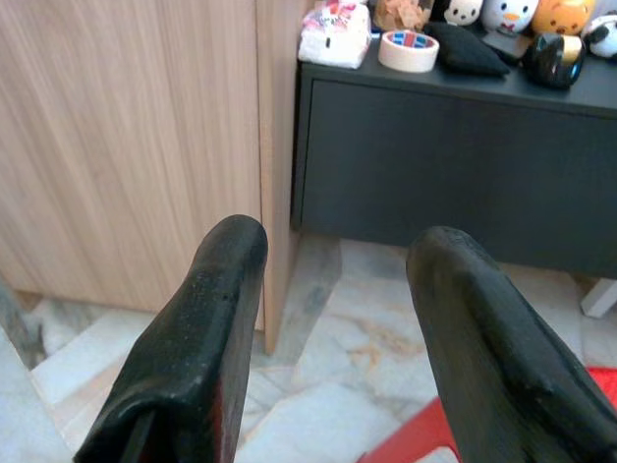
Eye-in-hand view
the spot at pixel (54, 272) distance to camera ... 78.6 centimetres
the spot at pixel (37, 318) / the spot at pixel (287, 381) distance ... 59.0 centimetres
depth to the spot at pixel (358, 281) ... 105.0 centimetres
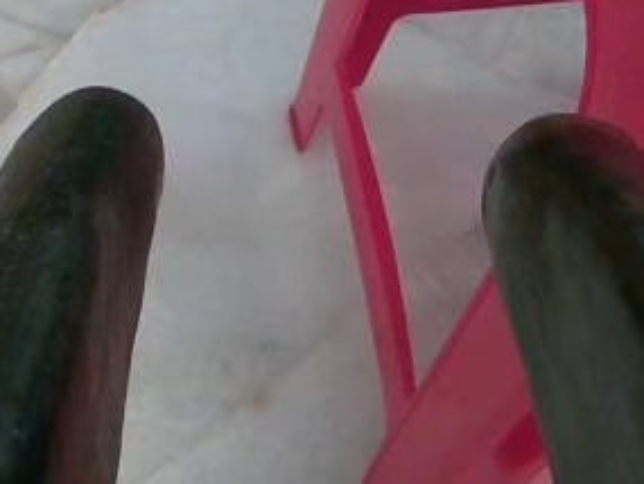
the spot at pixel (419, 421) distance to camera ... 44.2 centimetres
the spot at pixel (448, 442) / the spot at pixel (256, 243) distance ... 27.2 centimetres
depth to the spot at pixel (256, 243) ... 64.4 centimetres
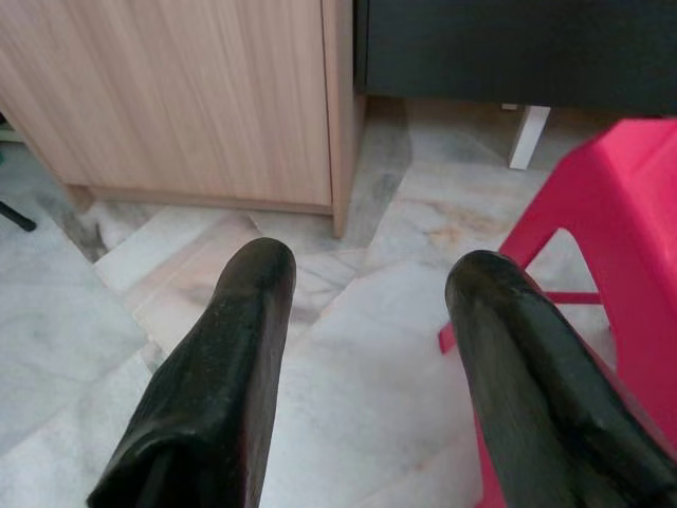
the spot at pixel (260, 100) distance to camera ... 64.1 centimetres
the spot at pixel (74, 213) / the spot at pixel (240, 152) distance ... 47.7 centimetres
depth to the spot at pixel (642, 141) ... 33.3 centimetres
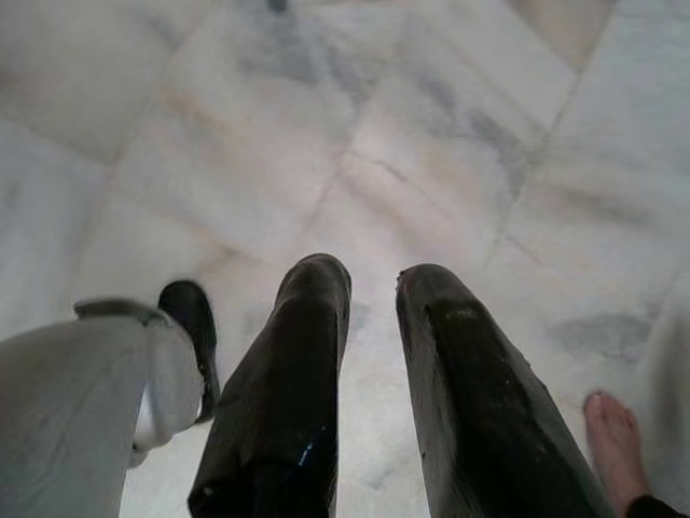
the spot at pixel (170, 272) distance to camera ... 60.8 centimetres
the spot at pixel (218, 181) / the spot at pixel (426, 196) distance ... 31.3 centimetres
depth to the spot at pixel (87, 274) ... 59.1 centimetres
